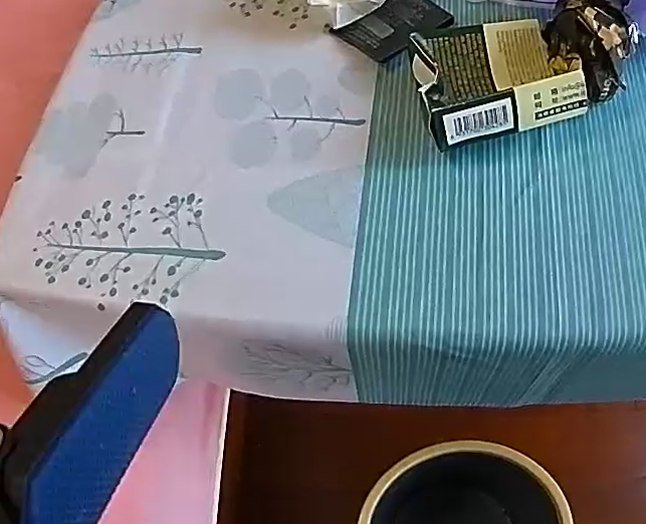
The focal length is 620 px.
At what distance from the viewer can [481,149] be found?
14.37 inches

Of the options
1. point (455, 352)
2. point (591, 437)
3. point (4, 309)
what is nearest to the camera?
point (455, 352)

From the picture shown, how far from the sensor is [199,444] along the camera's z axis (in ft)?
1.819

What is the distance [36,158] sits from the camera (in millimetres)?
402

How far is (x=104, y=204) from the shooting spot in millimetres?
379

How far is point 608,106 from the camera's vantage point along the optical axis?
36.7 centimetres

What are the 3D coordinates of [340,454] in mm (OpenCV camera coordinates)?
(18, 300, 932)

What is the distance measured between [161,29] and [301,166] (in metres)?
0.178

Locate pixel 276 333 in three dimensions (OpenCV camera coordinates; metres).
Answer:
(-0.026, 0.040, 0.339)

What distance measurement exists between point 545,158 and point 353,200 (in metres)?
0.120

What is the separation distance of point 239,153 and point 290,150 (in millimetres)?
33

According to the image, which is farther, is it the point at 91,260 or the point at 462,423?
the point at 462,423

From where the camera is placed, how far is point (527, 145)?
0.363 meters

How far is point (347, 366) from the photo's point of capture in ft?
1.193

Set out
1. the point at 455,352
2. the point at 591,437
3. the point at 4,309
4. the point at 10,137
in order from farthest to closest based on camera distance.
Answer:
the point at 591,437, the point at 10,137, the point at 4,309, the point at 455,352

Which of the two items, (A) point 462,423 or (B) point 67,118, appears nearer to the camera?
(B) point 67,118

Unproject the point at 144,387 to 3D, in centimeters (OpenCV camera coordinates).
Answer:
(-3.3, 2.4, 11.1)

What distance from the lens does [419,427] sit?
0.935m

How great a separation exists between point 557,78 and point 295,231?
173 mm

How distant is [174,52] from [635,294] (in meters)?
0.352

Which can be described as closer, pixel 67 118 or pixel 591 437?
pixel 67 118

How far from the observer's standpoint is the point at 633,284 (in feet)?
1.035

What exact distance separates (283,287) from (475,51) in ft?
0.620
